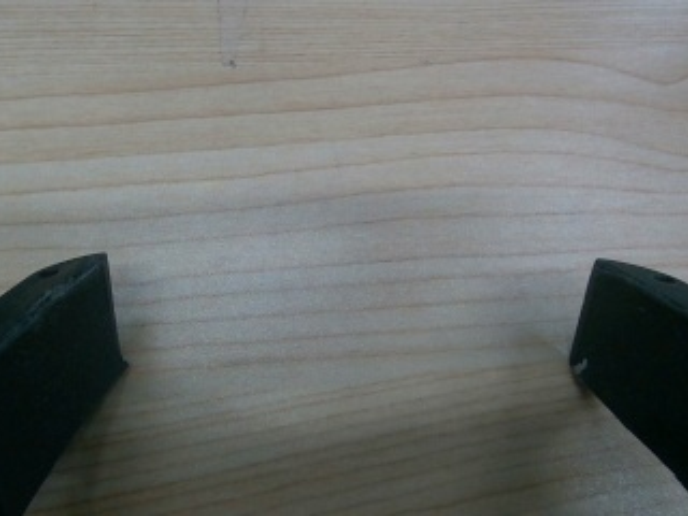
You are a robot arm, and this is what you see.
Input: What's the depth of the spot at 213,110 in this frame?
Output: ~11.8 centimetres
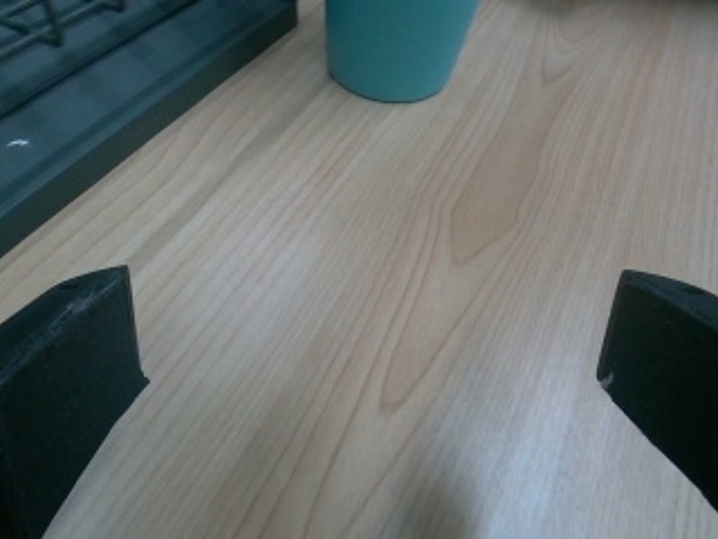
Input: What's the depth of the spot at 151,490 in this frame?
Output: ~11.6 centimetres
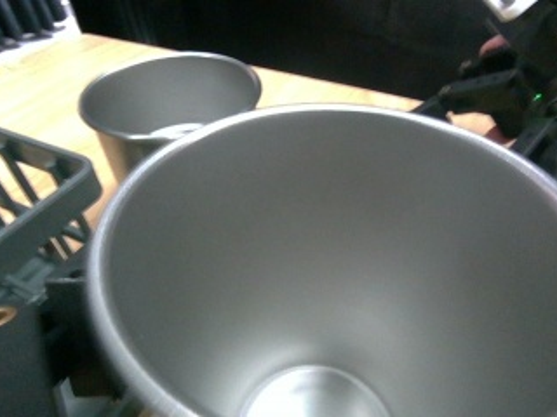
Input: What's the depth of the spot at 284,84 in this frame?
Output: ~34.6 centimetres
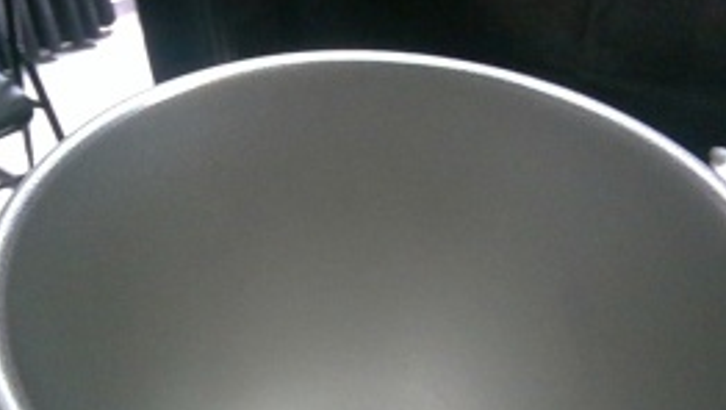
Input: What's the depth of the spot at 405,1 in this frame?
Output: ~128.2 centimetres
